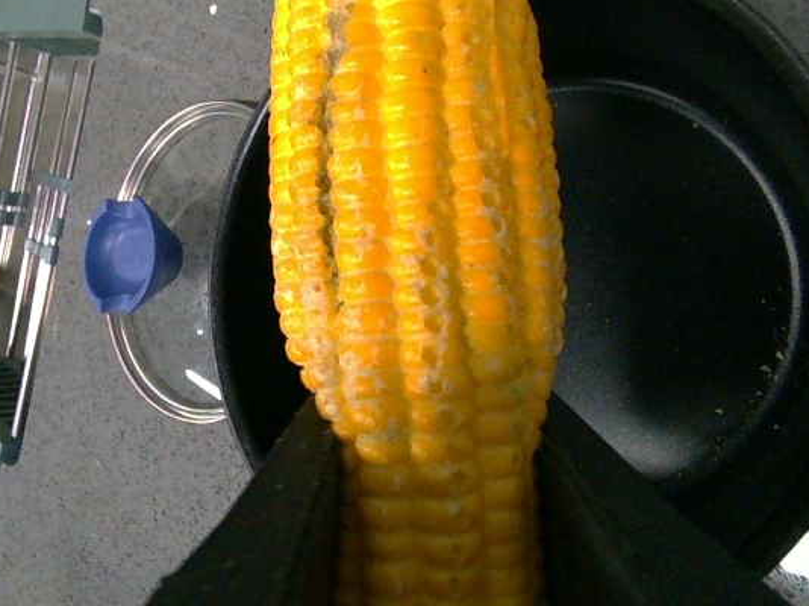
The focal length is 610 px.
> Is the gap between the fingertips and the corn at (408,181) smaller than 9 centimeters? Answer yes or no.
yes
